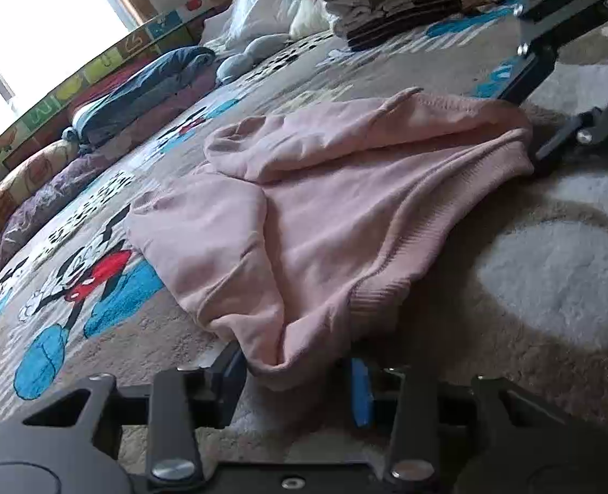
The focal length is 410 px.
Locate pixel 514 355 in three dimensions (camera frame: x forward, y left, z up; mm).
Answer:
(115, -69, -35)

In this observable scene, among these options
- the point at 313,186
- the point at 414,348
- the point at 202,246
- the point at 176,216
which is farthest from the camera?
the point at 176,216

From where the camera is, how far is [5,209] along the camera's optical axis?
3.703 feet

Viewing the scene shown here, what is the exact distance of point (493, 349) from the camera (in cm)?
12.1

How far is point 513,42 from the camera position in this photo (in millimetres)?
297

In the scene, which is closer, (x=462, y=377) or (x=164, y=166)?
(x=462, y=377)

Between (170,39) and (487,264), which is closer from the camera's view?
(487,264)

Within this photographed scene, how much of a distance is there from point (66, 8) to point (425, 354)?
2096 millimetres

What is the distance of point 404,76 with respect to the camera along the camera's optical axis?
0.359m

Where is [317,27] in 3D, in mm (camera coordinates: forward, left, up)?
(1044, -40, 631)

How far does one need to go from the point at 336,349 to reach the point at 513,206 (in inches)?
4.00

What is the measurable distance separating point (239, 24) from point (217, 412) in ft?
4.984

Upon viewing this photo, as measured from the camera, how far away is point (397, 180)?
209 mm

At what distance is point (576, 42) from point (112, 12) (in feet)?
6.511

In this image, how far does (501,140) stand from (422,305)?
0.332 feet

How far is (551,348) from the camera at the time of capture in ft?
0.360

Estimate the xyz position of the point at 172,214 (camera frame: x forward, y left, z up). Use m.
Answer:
(0.311, 0.105, 0.026)

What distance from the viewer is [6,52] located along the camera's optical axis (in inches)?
51.95

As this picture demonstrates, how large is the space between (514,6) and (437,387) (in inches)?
20.21

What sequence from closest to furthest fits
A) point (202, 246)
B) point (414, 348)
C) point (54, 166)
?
1. point (414, 348)
2. point (202, 246)
3. point (54, 166)

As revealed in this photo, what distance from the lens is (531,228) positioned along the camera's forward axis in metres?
0.148

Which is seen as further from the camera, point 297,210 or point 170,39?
point 170,39

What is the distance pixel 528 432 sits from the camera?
61mm
